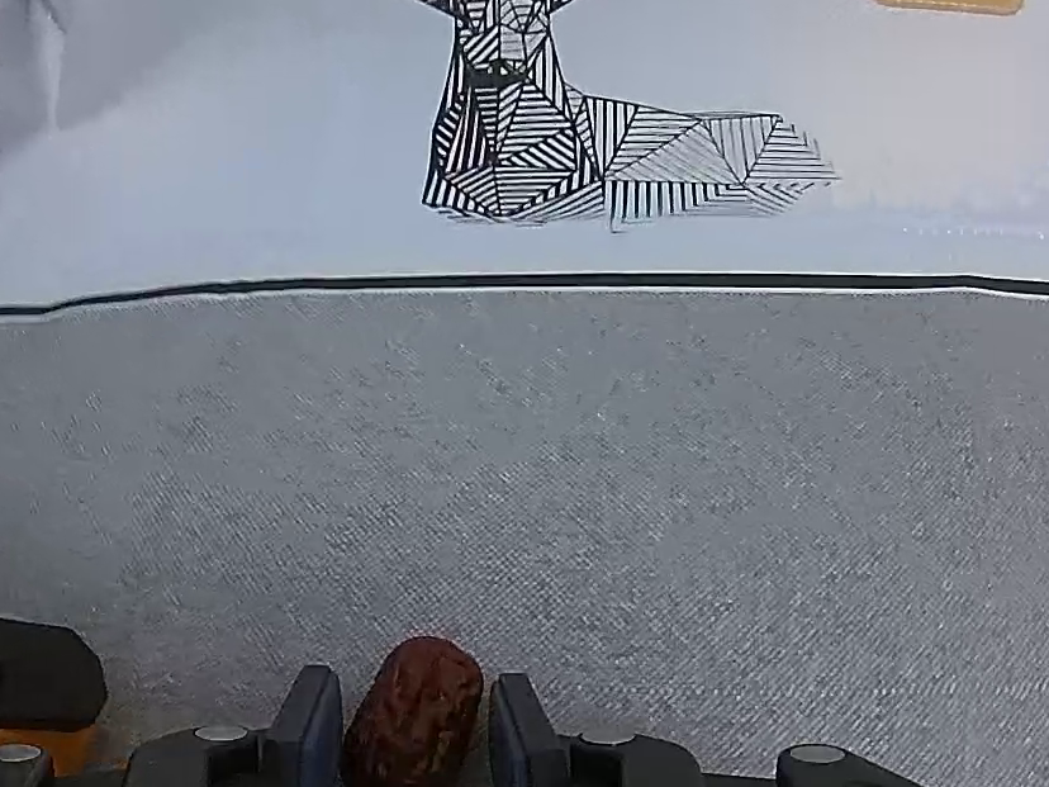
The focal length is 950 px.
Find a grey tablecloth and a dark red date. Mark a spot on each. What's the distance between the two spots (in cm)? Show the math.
Grey tablecloth: pixel (807, 510), depth: about 18.6 cm
Dark red date: pixel (411, 740), depth: about 15.5 cm
Gap in the image plane: about 9.0 cm
Depth gap = 18.6 - 15.5 = 3.1 cm
Straight-line distance = sqrt(gap in the image plane^2 + depth gap^2) = sqrt(9.0^2 + 3.1^2) = 9.5 cm
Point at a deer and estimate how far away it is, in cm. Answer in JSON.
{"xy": [528, 28], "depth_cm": 29.4}
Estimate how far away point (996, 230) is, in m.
0.227
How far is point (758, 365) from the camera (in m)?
0.213
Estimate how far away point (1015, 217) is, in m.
0.228
